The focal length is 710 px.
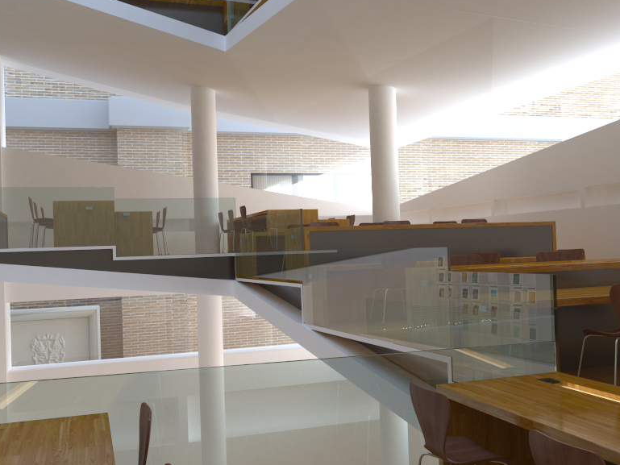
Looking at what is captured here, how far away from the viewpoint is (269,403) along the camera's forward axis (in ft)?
11.8

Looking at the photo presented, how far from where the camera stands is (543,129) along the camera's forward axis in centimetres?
1017

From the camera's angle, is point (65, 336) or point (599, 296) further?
point (65, 336)

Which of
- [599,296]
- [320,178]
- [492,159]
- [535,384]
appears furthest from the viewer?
[320,178]

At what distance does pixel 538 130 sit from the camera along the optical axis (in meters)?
10.3

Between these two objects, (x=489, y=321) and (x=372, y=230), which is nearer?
(x=489, y=321)

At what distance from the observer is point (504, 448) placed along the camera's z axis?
12.3 ft

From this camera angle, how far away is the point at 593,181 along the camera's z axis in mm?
8993

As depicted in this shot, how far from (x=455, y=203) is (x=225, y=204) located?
449 cm

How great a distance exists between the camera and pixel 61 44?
11566 mm

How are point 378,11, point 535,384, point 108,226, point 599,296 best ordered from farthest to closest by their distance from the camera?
1. point 108,226
2. point 378,11
3. point 599,296
4. point 535,384

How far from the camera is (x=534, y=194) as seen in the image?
10.3 meters

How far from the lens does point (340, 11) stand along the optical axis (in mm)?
7727

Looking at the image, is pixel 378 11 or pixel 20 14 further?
pixel 20 14

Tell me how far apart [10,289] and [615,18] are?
11.0 m

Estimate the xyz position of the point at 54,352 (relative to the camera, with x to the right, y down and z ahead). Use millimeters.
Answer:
(-4806, 2263, 13694)

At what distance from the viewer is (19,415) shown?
3.34m

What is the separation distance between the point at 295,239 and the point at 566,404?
16.0 feet

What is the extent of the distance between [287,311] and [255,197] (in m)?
6.72

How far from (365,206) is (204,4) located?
661cm

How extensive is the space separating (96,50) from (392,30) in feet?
17.8

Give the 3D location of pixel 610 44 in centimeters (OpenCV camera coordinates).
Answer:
(355, -222, 831)

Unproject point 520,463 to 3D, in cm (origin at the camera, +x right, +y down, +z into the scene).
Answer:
(113, 124, 379)
